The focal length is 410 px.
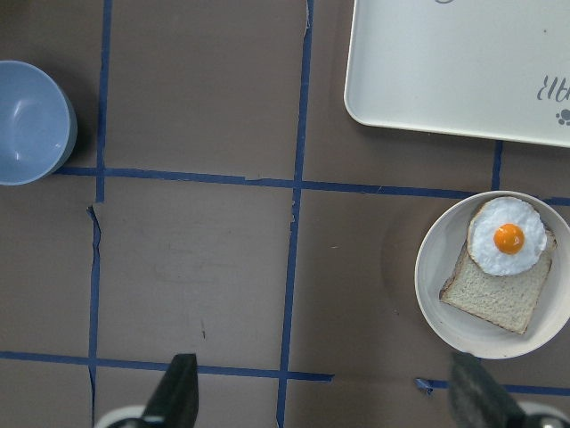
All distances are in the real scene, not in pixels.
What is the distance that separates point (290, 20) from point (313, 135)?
0.459 feet

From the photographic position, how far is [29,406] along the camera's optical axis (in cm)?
52.5

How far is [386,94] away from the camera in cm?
49.5

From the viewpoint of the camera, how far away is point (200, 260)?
51.1 centimetres

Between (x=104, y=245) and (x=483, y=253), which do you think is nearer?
(x=483, y=253)

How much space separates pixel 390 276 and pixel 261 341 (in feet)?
0.592

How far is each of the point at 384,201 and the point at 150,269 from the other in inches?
11.83

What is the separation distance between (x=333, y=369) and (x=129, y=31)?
0.484m

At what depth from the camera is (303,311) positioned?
51.4 cm

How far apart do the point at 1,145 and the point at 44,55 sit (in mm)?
121

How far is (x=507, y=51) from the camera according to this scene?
0.491m

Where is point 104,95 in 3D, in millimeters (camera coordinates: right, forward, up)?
(-224, 500, 143)

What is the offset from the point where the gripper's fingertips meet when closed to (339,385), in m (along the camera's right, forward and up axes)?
(0.052, 0.359, -0.159)

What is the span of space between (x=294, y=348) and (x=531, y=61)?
0.452m

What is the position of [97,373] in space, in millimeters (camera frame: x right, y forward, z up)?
(-243, 521, -203)

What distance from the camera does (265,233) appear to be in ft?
1.668

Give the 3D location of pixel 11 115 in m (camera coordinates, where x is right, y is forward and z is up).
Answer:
(-0.335, 0.495, 0.118)

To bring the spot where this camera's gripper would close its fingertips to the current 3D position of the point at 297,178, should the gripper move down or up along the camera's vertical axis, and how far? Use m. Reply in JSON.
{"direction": "up", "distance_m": 0.101}

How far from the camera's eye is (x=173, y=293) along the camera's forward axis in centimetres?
51.4

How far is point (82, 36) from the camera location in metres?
0.495

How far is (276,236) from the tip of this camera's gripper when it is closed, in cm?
35.0

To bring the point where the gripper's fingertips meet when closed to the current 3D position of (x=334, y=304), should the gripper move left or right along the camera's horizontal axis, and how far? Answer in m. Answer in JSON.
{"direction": "right", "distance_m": 0.045}

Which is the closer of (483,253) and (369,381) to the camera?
(483,253)

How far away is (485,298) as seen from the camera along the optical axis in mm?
491
